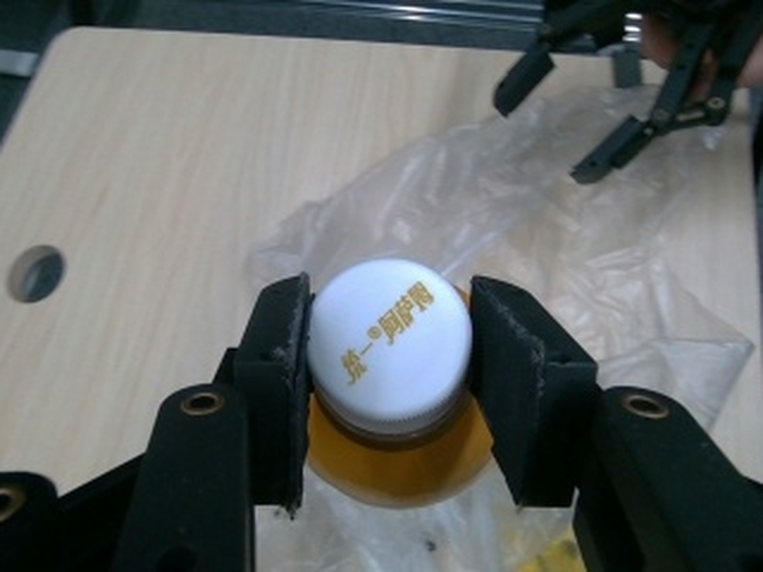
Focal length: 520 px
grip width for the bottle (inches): 1.0
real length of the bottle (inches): 2.0
